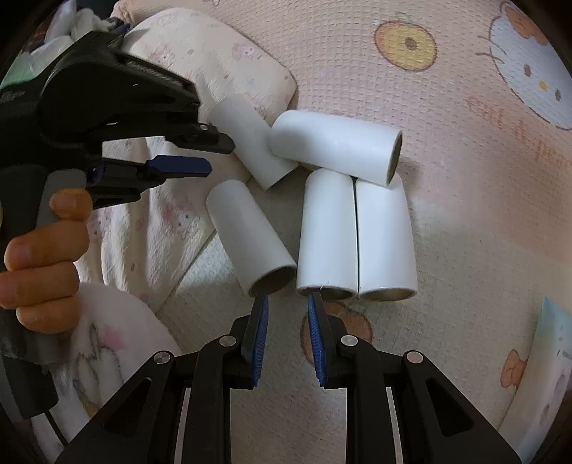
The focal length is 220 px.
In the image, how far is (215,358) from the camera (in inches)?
2.54

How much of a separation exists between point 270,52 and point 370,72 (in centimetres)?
11.7

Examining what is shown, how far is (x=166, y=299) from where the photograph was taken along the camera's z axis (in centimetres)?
18.5

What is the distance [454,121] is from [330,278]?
198 mm

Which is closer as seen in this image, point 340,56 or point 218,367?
point 218,367

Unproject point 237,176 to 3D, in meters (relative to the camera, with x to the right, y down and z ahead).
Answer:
(-0.047, -0.061, 0.205)

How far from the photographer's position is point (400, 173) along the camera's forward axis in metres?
0.177

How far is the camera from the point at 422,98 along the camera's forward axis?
0.482 ft

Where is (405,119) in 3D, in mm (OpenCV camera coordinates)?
(113, -114, 162)

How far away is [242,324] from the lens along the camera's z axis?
0.294 ft

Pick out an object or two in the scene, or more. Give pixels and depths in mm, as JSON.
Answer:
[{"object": "pink cartoon-print sheet", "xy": [447, 221], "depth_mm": 160}]

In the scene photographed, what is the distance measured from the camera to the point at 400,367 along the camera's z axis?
6.4cm

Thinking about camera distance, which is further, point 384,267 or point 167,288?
point 167,288

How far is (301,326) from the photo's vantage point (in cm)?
15.3

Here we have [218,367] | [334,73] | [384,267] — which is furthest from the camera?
[334,73]

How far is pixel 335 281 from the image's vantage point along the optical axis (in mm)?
130

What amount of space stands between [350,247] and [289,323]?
7.1cm

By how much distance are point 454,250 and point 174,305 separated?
0.846 feet
